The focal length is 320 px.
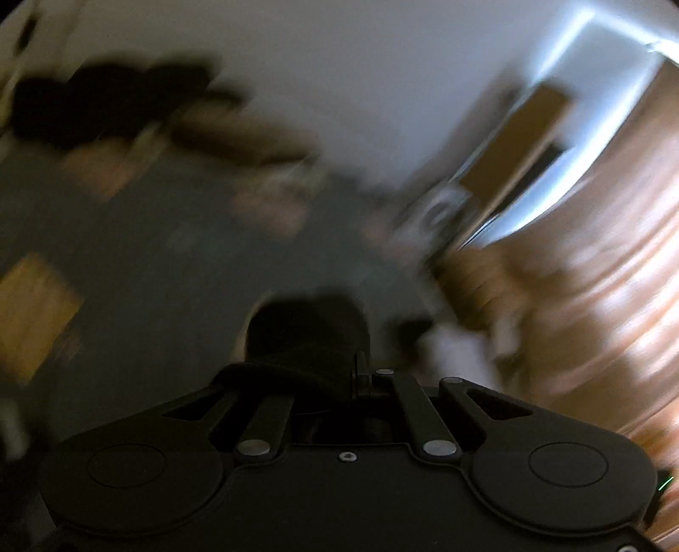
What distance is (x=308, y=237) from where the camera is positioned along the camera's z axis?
0.935 metres

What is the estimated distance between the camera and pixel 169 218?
0.652 meters

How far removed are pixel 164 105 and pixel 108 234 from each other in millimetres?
462

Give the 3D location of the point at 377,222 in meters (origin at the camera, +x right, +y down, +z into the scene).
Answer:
(0.140, -0.244, 1.331)

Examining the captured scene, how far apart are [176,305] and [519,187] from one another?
69.59 inches

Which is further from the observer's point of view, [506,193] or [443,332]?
[506,193]

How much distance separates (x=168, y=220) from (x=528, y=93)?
205.0 centimetres

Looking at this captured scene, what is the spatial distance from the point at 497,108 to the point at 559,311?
132.1 cm

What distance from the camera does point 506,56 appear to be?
4.398 feet

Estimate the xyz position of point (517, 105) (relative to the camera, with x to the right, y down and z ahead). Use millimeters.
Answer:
(1090, -1093, 1539)

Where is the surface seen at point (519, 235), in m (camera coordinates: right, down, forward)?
(0.938, -0.237, 1.492)

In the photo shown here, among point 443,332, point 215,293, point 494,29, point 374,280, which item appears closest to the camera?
point 215,293

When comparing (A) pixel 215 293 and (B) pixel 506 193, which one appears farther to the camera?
(B) pixel 506 193

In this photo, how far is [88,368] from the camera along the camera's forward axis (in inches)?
13.16

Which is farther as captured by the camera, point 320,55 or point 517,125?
point 517,125

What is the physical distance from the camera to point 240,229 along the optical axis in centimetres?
77.9

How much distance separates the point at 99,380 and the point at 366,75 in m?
1.502

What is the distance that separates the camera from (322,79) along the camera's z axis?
1.196 m

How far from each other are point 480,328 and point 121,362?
1436mm

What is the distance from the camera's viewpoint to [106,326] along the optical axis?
15.74 inches

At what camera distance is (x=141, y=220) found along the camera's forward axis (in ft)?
1.943

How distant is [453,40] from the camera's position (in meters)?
1.215

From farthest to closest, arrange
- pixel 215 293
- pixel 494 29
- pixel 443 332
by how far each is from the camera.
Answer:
pixel 494 29 → pixel 443 332 → pixel 215 293
